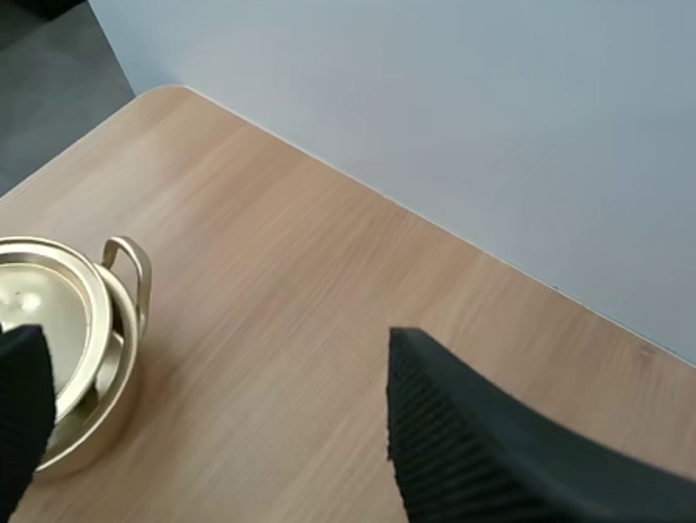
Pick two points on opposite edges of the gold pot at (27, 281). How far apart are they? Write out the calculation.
True size ≈ 15.5 cm
Edges: (21, 238), (124, 425)
Size in the image = √((124 − 21)² + (425 − 238)²) = 213 px
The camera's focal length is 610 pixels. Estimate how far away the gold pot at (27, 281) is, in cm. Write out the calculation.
Distance = focal length × true size ÷ size in the image = 610 × 15.5 ÷ 213 = 44.4 cm
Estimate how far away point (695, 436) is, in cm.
38.6
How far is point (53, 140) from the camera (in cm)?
190.1
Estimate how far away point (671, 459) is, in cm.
37.9
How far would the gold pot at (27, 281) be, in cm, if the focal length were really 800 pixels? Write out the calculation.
Distance = focal length × true size ÷ size in the image = 800 × 15.5 ÷ 213 = 58.2 cm
